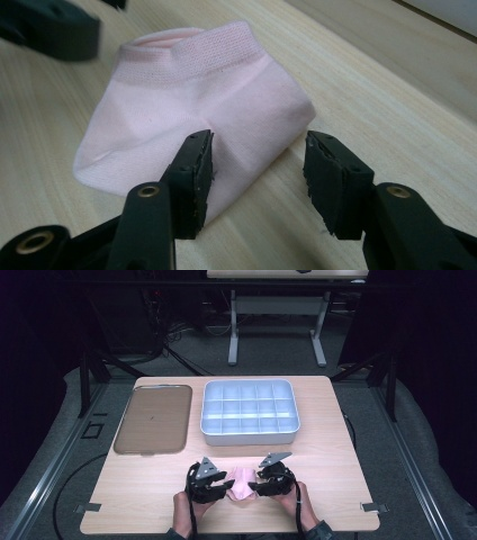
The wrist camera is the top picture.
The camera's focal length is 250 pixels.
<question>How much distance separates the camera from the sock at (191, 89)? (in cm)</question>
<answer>10.3 centimeters</answer>
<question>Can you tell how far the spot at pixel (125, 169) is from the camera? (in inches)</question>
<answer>3.6 inches</answer>
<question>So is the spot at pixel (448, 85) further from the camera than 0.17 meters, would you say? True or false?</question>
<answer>False</answer>
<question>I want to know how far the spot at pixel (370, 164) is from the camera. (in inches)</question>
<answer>4.4 inches</answer>
